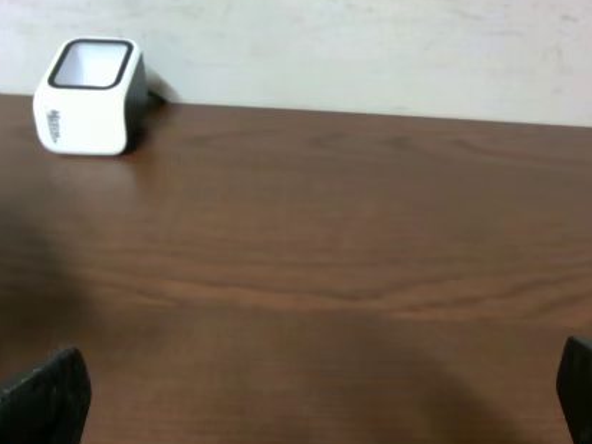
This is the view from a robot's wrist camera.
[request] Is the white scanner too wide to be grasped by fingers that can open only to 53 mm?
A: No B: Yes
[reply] B
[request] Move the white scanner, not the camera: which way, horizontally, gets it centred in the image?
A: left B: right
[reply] B
